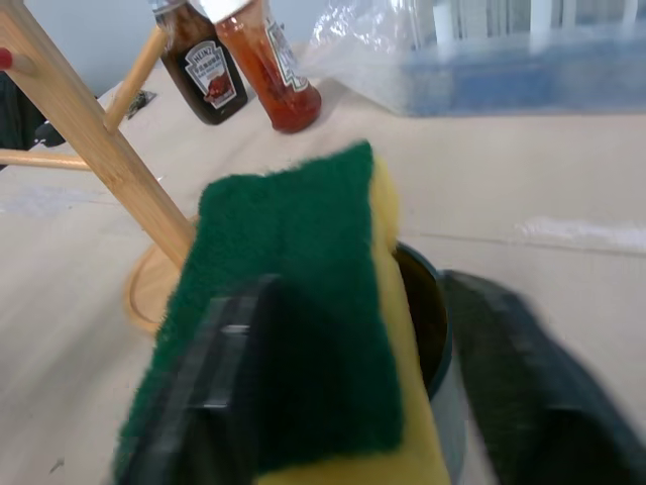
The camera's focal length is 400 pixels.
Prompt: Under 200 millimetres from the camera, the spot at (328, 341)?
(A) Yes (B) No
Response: A

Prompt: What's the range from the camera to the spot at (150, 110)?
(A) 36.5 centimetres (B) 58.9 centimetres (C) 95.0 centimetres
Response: B

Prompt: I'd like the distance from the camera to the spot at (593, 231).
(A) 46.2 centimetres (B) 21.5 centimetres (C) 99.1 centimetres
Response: B

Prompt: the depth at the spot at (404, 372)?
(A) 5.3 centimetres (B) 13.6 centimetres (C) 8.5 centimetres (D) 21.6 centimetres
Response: C

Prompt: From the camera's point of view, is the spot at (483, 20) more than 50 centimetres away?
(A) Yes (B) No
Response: B

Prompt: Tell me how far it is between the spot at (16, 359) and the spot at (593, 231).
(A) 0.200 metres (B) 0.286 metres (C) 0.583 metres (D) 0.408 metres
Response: D

